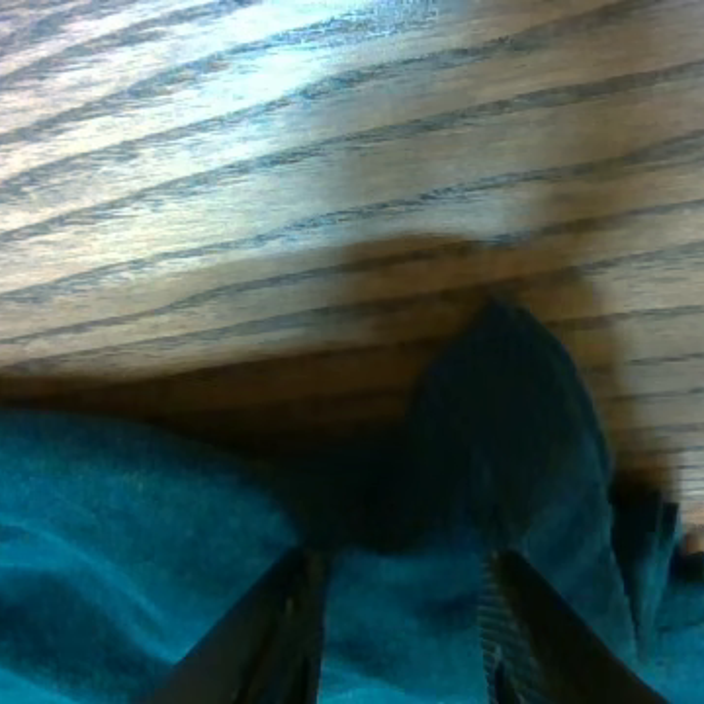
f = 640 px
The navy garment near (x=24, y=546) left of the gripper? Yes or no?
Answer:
Yes.
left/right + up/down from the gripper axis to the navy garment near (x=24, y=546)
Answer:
87 millimetres to the left; 31 millimetres down.
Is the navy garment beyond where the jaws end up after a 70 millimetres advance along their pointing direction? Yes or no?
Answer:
No.
